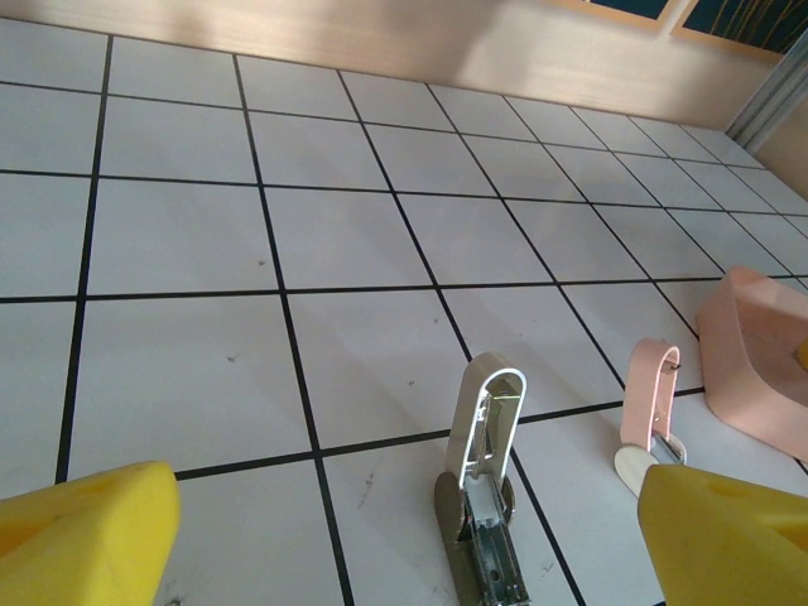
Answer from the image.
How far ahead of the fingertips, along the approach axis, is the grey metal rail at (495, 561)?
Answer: 2.6 in
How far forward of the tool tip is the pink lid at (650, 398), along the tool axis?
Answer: 5.1 in
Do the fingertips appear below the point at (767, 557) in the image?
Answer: no
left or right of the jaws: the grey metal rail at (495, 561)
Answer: right
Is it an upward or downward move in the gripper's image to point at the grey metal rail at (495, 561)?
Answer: down
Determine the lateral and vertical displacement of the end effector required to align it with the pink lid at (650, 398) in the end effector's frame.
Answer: 4.7 in right, 3.0 in down
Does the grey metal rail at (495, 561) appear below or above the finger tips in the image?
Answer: below
